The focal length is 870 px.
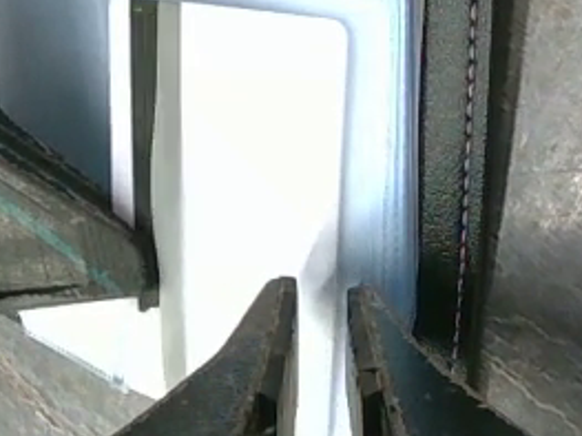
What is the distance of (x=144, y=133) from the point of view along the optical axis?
178 mm

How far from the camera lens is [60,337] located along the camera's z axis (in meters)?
0.227

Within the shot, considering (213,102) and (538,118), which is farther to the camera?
(213,102)

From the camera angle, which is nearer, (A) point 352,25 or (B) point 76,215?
(A) point 352,25

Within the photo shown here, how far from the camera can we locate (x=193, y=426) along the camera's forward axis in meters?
0.087

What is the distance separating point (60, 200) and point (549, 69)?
9.8 centimetres

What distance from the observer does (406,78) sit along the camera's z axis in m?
0.134

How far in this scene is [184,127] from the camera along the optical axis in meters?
0.170

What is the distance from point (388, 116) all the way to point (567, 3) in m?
0.032

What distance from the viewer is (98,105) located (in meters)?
0.194

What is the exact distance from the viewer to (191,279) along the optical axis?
0.178m

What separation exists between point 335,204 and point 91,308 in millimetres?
85

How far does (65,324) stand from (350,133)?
4.37 inches

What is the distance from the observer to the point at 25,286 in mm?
182

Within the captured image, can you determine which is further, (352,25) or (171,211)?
(171,211)

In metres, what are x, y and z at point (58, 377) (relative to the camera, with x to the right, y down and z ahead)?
(-0.064, 0.044, 0.245)

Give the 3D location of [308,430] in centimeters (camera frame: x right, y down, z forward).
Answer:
(0.3, 4.0, 16.4)

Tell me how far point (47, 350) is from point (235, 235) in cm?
10.5

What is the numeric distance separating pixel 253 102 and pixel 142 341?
0.221 feet

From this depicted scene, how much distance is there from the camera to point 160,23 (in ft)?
0.564

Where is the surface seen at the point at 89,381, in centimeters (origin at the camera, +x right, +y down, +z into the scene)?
(-5.3, 4.3, 23.3)
